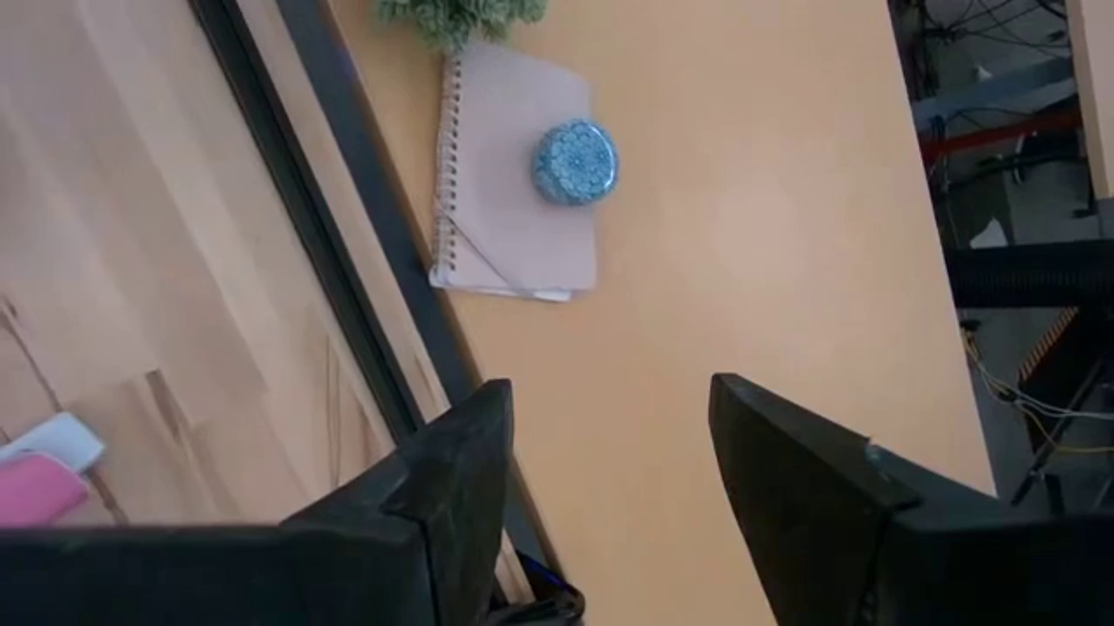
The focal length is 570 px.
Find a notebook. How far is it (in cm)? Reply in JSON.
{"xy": [516, 242], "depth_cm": 42.2}
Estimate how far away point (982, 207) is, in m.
2.122
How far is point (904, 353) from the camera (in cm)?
73.9
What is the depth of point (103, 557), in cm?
3.4
